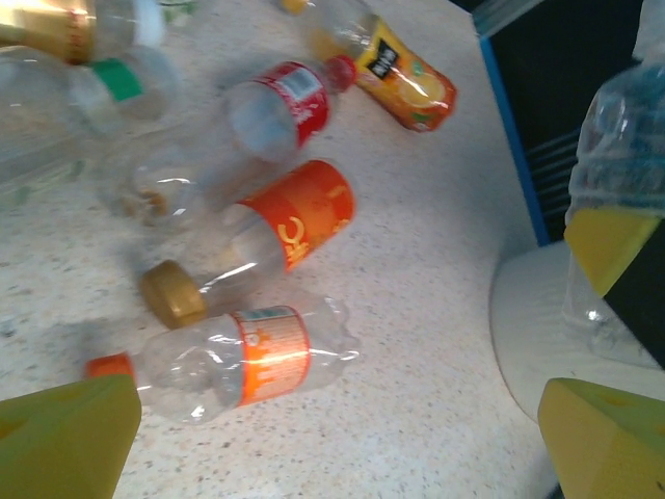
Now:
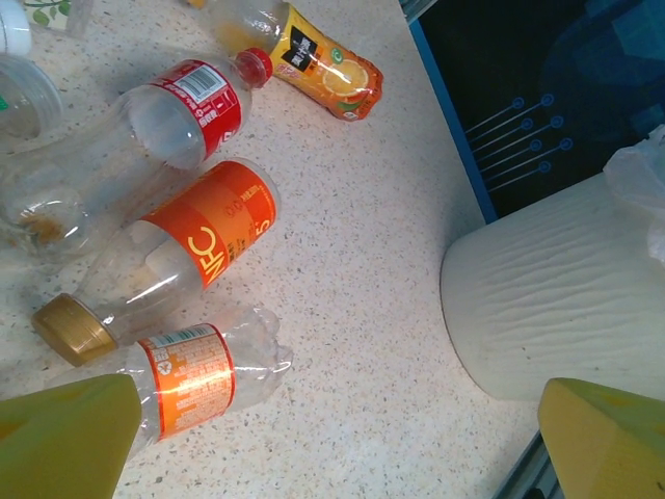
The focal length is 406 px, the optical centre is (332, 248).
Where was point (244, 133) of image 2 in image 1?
[324, 134]
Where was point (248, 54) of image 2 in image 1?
[338, 61]
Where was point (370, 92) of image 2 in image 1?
[444, 105]
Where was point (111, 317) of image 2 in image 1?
[206, 288]
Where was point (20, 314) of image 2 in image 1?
[126, 276]
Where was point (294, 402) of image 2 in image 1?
[347, 394]
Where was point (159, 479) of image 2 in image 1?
[226, 444]
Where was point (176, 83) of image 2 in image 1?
[278, 82]
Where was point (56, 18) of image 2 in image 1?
[178, 16]
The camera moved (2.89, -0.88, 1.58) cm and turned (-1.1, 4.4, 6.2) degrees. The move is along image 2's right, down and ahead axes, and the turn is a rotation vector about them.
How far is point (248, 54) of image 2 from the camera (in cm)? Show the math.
In image 1: (338, 61)
Lens distortion: small
Corrected for the turn = (338, 61) rotated by (1.1, -4.4, -6.2) degrees = (286, 53)
Disparity in x = 286 - 248 = 38 px
Pixels from centre = 286 - 332 = -46 px
Depth = (focal length · move right - pixels from centre · move ahead) / disparity = (406 · 2.89 - (-46) · 1.58) / 38 = (1173.34 - (-72.68)) / 38 = 1246.02 / 38 = 32.8 cm
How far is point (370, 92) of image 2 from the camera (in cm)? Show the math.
In image 1: (444, 105)
Lens distortion: small
Corrected for the turn = (444, 105) rotated by (1.1, -4.4, -6.2) degrees = (396, 89)
Disparity in x = 396 - 370 = 26 px
Pixels from centre = 396 - 332 = 64 px
Depth = (focal length · move right - pixels from centre · move ahead) / disparity = (406 · 2.89 - 64 · 1.58) / 26 = (1173.34 - 101.12) / 26 = 1072.22 / 26 = 41.2 cm
